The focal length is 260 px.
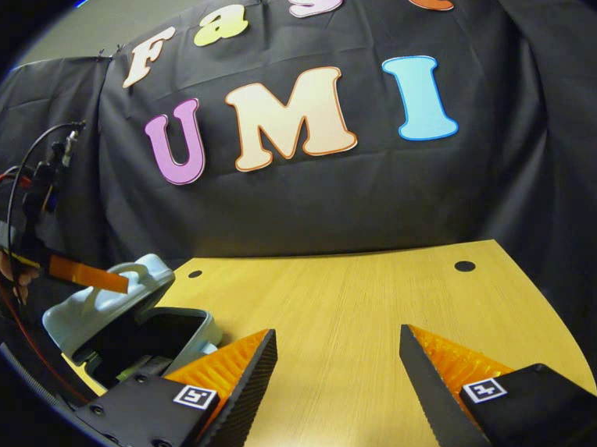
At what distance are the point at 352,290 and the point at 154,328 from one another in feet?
1.68

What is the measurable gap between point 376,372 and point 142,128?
1.13m

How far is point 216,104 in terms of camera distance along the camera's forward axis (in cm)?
69.5

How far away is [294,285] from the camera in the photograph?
65.4cm

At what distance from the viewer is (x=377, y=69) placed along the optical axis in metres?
0.56

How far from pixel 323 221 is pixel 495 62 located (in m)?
0.84

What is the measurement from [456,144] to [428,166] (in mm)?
115

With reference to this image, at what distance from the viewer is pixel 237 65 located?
641 mm

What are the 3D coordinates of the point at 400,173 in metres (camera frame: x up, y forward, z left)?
(0.157, 0.628, -0.275)

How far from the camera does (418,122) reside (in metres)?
0.57

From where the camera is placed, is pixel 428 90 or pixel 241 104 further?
pixel 241 104

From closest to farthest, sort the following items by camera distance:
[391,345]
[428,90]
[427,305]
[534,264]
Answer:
[391,345], [427,305], [428,90], [534,264]

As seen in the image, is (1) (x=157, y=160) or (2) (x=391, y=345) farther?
(1) (x=157, y=160)

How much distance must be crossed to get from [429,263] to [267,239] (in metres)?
0.51

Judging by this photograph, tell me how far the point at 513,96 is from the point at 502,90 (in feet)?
0.18

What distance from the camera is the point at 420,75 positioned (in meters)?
0.52

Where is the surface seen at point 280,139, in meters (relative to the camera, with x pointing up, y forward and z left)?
(0.276, 0.687, 0.057)

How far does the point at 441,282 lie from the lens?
1.648 feet

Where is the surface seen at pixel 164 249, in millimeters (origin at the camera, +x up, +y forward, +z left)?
(-125, 986, 597)

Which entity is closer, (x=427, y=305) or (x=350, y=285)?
(x=427, y=305)

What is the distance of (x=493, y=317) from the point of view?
34.0 cm

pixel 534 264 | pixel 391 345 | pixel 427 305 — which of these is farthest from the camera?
pixel 534 264

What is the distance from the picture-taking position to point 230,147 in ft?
2.40
